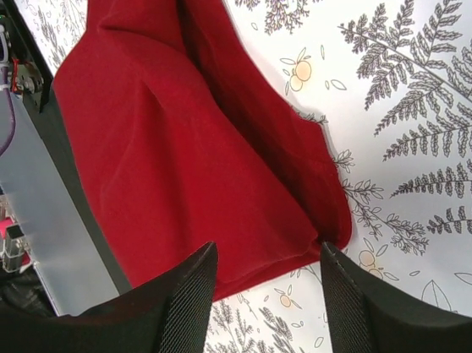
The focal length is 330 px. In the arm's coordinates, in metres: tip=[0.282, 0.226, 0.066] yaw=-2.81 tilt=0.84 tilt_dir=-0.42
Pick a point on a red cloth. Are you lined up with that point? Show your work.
Red cloth: pixel (192, 154)
Going straight down, the gripper lands at: (299, 231)
Offset right in the picture ≈ -0.078 m
Offset up in the picture ≈ 0.030 m
Picture right, in the arm's axes = (cos(yaw), sin(yaw)) = (cos(-2.81), sin(-2.81)) = (-0.946, -0.326)
Picture up, in the arm's axes = (-sin(yaw), cos(yaw)) = (0.326, -0.946)
Move = offset right × picture right + offset up × picture up = -0.078 × (-0.946, -0.326) + 0.030 × (0.326, -0.946) = (0.084, -0.003) m
Goal = tip + move = (0.282, 0.226) + (0.084, -0.003) = (0.366, 0.223) m
Distance to move = √(0.084² + (-0.003)²) = 0.084 m
Lined up (within 0.02 m)? 0.084 ≥ 0.02, so no
